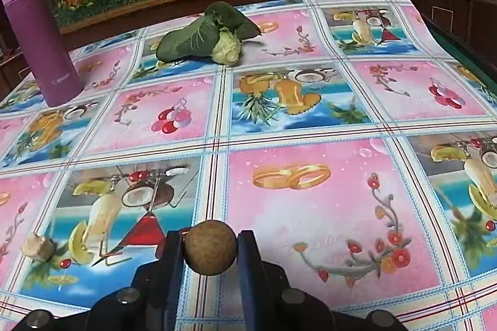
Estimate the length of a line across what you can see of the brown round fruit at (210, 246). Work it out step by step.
Physical size: about 2.3 cm
Edges: (209, 220), (212, 275)
Size in pixels = sqrt((212 - 209)^2 + (275 - 220)^2) = 55 px
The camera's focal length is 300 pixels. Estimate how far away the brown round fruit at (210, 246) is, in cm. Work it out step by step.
Distance = focal length * physical size / size in pixels = 300 * 2.3 / 55 = 12.5 cm
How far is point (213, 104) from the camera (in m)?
0.295
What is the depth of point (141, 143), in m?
0.270
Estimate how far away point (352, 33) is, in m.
0.367
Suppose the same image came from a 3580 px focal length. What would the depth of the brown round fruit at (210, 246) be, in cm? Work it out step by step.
Distance = focal length * physical size / size in pixels = 3580 * 2.3 / 55 = 149.7 cm
